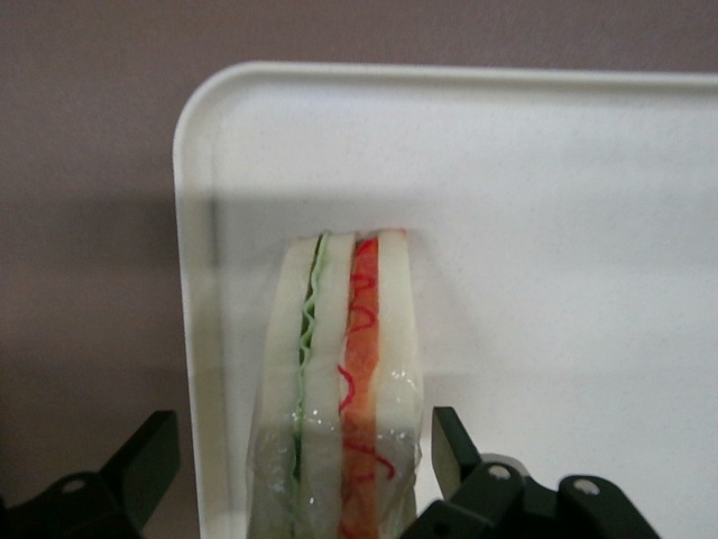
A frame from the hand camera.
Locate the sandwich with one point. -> <338, 338>
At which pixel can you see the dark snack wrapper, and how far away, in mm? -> I can't find the dark snack wrapper in this picture.
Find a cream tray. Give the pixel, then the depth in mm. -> <539, 225>, 175 millimetres
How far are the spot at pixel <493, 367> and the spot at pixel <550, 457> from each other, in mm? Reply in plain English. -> Going straight from the spot at pixel <493, 367> to the spot at pixel <550, 457> covers 53 millimetres.
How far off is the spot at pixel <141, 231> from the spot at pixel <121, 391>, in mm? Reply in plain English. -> The distance separating the spot at pixel <121, 391> and the spot at pixel <141, 231> is roughly 78 millimetres.
